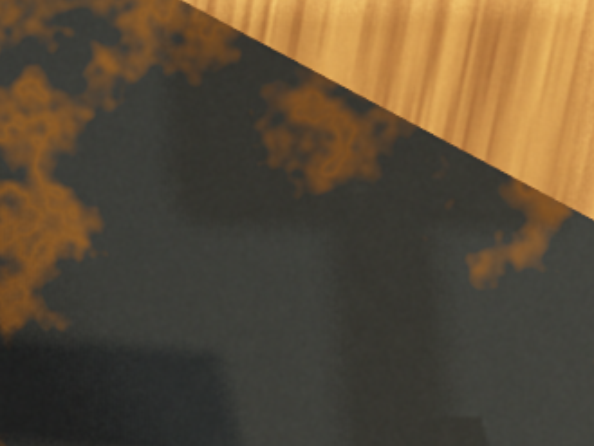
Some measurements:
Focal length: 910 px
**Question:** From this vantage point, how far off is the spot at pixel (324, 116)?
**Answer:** 0.190 m

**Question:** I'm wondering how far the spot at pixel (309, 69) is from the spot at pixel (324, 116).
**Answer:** 0.010 m

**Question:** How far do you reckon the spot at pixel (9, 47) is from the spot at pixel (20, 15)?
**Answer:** 0.007 m

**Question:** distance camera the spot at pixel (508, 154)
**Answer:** 0.182 m

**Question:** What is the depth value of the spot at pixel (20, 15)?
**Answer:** 0.204 m

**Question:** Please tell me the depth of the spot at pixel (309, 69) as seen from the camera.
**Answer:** 0.191 m

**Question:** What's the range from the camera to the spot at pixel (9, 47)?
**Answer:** 0.205 m

